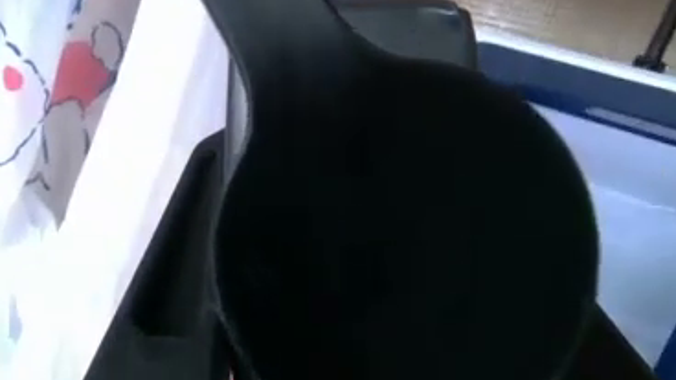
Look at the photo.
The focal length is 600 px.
Tell me how far into the scene the bag at (61,74) sits, measured from the camera.
27.4 cm
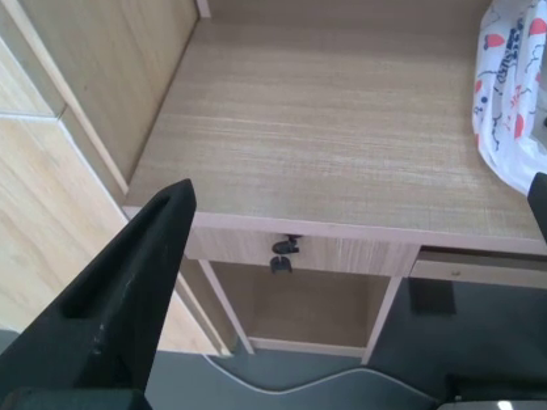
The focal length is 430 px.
Tell me how far into the scene the bag at (517,85) sits, measured from the camera.
41.3 cm
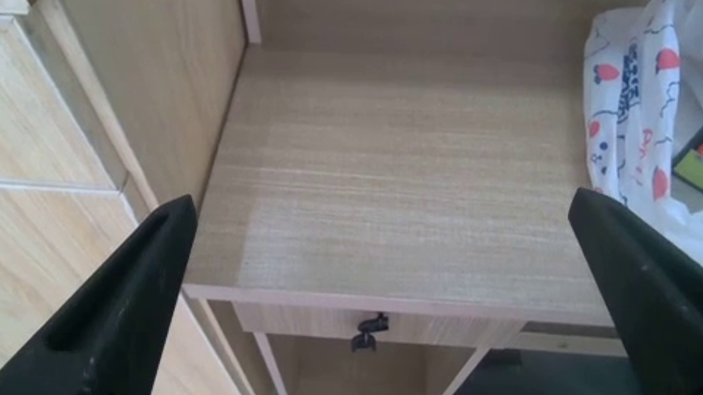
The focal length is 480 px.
Tell me how far into the scene the white plastic shopping bag at (637,90) sits, measured from the camera.
45.8 cm
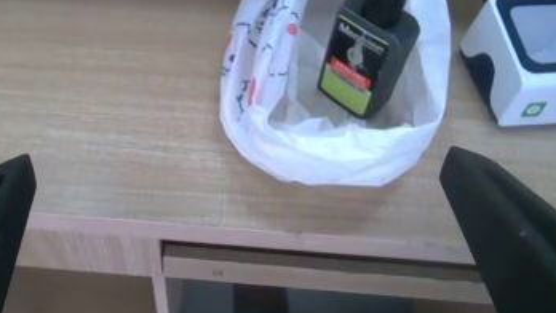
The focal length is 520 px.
Tell me how far into the scene the bag at (259,40) sits, measured from the camera.
45.6 cm
